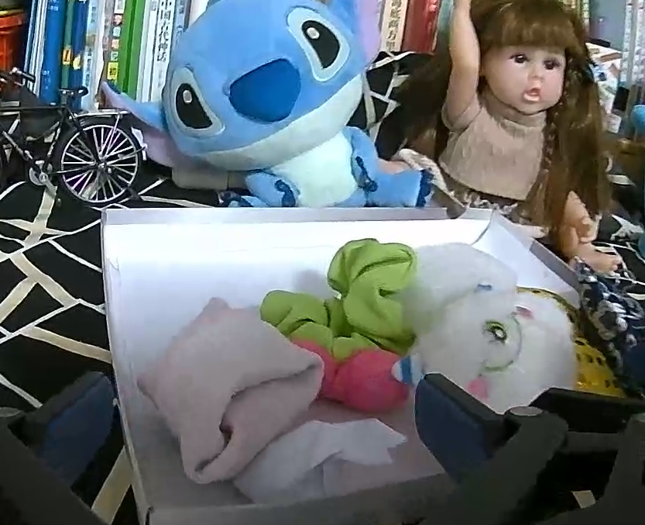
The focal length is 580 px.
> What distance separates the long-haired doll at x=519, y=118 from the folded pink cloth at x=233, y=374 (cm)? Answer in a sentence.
The actual distance between the long-haired doll at x=519, y=118 and the folded pink cloth at x=233, y=374 is close to 36.7 cm.
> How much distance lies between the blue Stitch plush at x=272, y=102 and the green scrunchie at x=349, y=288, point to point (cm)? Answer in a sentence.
The estimated distance from the green scrunchie at x=349, y=288 to the blue Stitch plush at x=272, y=102 is 14.9 cm.
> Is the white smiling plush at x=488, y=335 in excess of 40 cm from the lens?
no
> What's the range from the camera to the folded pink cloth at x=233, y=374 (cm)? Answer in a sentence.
Relative to the camera, the folded pink cloth at x=233, y=374 sits at a depth of 19.4 cm.
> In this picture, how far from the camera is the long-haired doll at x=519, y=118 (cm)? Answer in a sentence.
The range from the camera to the long-haired doll at x=519, y=118 is 45.9 cm.
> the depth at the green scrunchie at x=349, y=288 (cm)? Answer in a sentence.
The green scrunchie at x=349, y=288 lies at roughly 28.7 cm from the camera.
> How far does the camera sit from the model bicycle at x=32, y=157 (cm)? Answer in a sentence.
Looking through the camera, the model bicycle at x=32, y=157 is about 40.0 cm away.
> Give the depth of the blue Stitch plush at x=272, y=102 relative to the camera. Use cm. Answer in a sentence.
The distance between the lens and the blue Stitch plush at x=272, y=102 is 36.7 cm.
